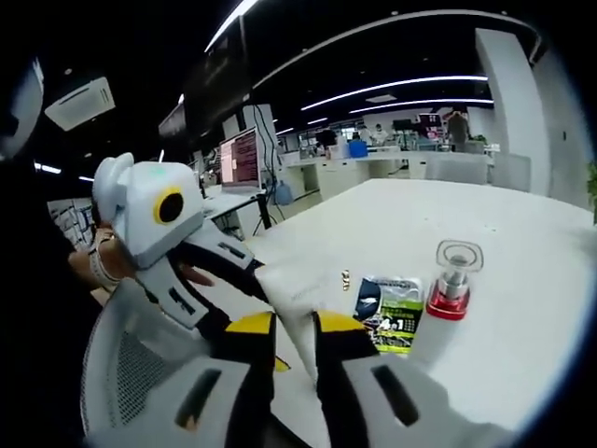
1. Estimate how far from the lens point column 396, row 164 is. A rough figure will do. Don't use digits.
four hundred thirteen centimetres
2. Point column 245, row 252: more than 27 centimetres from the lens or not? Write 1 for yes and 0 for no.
0
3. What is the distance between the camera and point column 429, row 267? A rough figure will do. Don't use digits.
thirty-one centimetres
